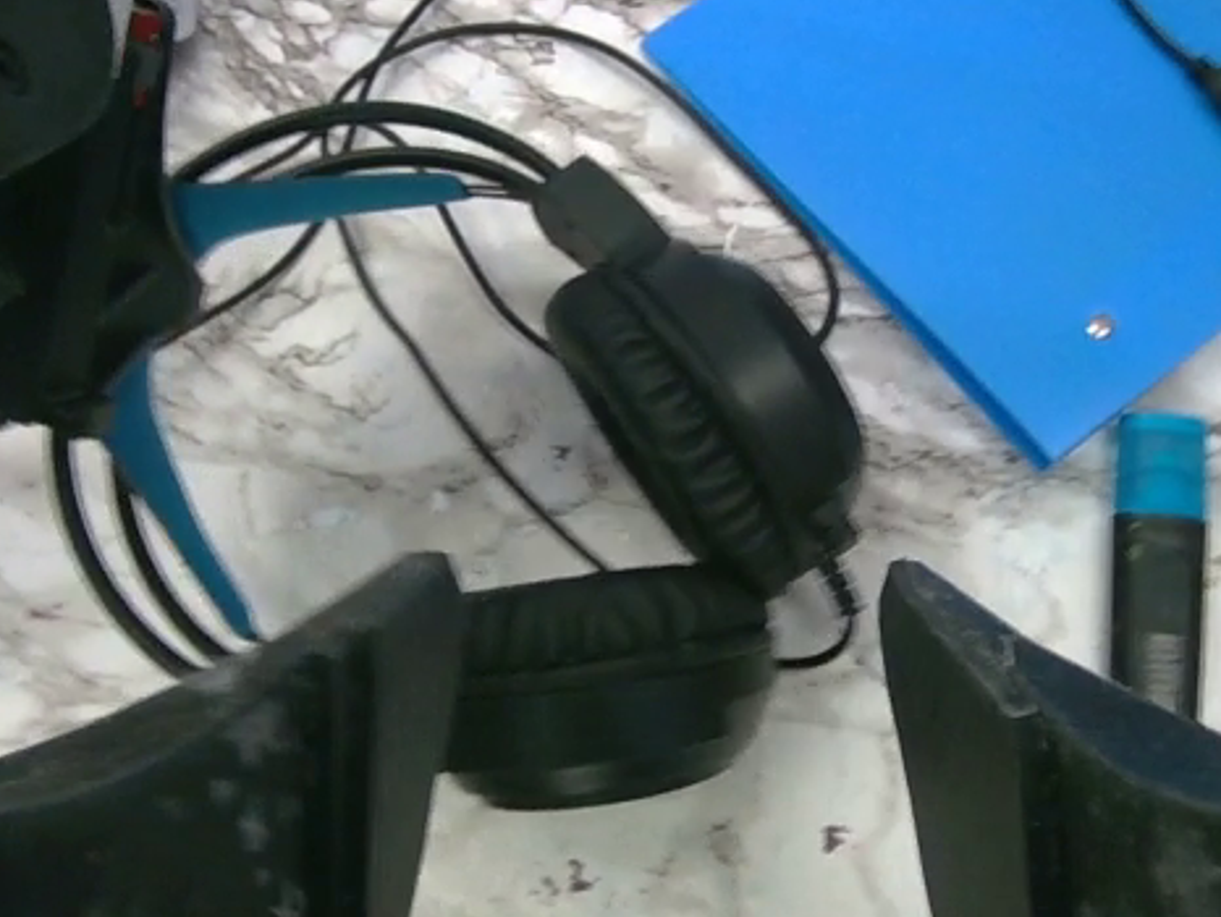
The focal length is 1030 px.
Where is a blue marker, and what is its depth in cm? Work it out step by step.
Location: (1156, 554)
Endpoints: (1111, 565), (1202, 567)
Apparent size = sqrt((1202 - 1111)^2 + (567 - 565)^2) = 91 px
Actual size: about 2.5 cm
Depth = focal length * actual size / apparent size = 1030 * 2.5 / 91 = 28.3 cm
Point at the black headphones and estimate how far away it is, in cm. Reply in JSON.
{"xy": [706, 407], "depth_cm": 25.2}
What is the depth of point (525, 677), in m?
0.24
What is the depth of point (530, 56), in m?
0.41
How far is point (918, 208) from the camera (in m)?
0.35
